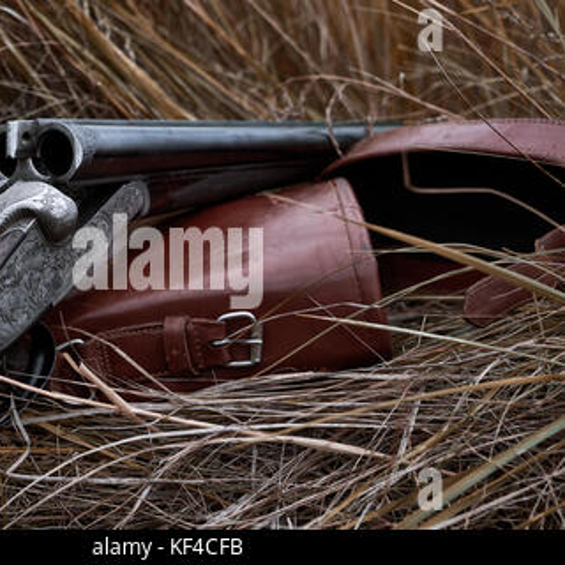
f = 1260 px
sensor-to-leather strap at column 156, row 350 distance (centimeters): 78
3D distance between the shotgun barrel at column 165, row 149 and the metal buckle at column 249, row 339 (centimeters): 13
3D distance between the leather strap at column 156, row 350 and the trigger guard at column 22, row 375 (centimeters): 9
the trigger guard camera range (centimeters): 76
depth reading for the metal buckle (centimeters): 77
the point at column 179, row 329 observed depth (centimeters): 77
the point at column 481, row 233 to the point at column 22, row 41 dist (centimeters): 37
measured distance the point at column 493, row 440 to the point at column 179, row 329 (centimeters): 20
